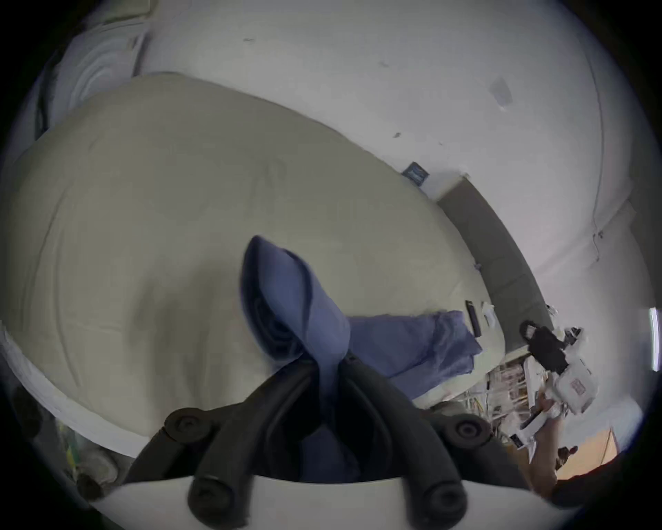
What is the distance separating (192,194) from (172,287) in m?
0.154

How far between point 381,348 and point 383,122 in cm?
113.8

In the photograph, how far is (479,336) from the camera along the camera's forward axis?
0.574 metres

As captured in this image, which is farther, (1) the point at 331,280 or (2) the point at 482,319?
(2) the point at 482,319

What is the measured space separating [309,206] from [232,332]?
28.0 cm

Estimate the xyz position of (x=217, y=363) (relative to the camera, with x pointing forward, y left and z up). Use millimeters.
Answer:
(164, 118, -101)

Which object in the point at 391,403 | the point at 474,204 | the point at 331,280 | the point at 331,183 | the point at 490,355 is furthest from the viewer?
the point at 474,204

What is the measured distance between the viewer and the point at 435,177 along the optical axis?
1200 mm

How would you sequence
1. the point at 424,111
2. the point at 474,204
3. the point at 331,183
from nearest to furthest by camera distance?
the point at 331,183, the point at 424,111, the point at 474,204

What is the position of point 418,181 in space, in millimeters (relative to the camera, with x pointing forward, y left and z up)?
(1232, -621, 603)

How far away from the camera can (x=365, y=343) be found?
27.4cm

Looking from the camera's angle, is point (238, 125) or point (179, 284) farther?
point (238, 125)

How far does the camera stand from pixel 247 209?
0.944ft

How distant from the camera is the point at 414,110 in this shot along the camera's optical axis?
0.815 m

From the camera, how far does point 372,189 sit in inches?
25.25

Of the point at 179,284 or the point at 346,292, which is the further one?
the point at 346,292

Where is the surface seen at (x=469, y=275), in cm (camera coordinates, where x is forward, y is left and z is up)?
(80.2, -67.6, -4.9)

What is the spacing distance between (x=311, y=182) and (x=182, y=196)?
290 millimetres

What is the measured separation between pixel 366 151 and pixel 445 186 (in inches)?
28.41

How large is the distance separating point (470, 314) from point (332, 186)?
0.668m

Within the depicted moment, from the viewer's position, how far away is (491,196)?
132.4 cm

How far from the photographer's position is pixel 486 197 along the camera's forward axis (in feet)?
4.374

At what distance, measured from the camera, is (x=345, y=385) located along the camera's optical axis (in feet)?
0.253
